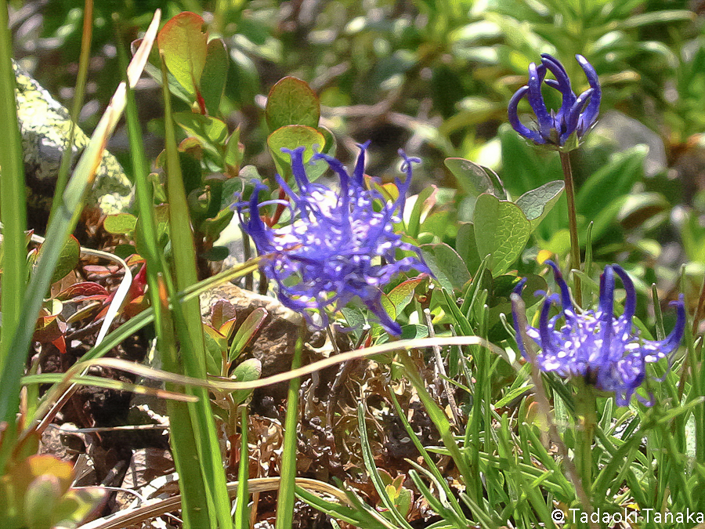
Prompt: What width must the gripper clear to close on the reddish leaf at pixel (185,49)? No need to be exact. Don't use digits.
Response: Eight millimetres.

Prompt: Which is further into the scene, the blue flower at pixel (334,240) or the green stem at pixel (573,224)?
Response: The green stem.

Prompt: will need to grip the blue flower at pixel (334,240), how wide is it
No need to be exact. Don't use digits.
Response: Twenty-six millimetres.

Prompt: the depth at the reddish leaf at pixel (185,49)? No need to be exact. Don't use digits.
Response: One hundred seventy millimetres.

